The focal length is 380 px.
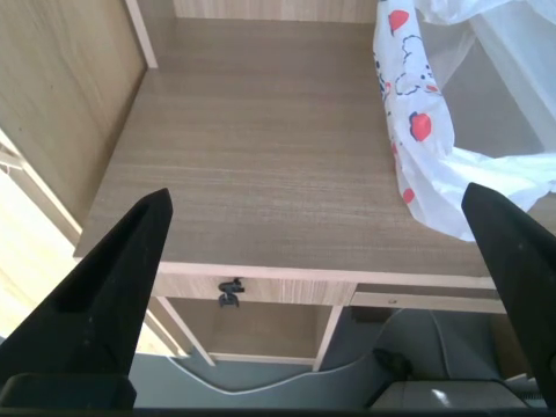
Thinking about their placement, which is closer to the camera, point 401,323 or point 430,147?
point 430,147

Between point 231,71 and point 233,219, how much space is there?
10.65 inches

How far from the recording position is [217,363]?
1006 mm

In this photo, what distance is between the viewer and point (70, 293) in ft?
0.279

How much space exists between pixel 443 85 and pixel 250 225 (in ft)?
1.120

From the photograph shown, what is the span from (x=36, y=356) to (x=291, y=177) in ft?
1.331

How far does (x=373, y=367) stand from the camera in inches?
39.40

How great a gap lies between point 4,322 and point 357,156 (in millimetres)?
920

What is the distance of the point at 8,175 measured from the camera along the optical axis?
358mm

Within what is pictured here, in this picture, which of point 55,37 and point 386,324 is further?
point 386,324

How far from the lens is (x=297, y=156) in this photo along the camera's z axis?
0.487 metres

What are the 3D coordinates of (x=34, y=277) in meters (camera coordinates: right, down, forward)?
(-0.379, 0.107, 0.586)

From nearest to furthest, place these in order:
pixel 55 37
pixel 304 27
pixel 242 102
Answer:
pixel 55 37
pixel 242 102
pixel 304 27

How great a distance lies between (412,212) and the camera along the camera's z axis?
426 millimetres

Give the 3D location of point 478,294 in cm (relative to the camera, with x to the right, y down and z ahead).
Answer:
(25.6, 11.0, 48.0)

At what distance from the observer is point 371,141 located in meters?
0.503

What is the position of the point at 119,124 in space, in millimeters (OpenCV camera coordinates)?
(-220, -117, 531)

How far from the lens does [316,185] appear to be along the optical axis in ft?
1.511

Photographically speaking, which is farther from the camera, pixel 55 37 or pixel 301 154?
pixel 301 154

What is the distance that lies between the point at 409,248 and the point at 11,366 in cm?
39.5

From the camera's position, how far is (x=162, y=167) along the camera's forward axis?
0.474m

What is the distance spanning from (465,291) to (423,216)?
0.460 feet

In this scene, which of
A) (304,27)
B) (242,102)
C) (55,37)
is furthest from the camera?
(304,27)
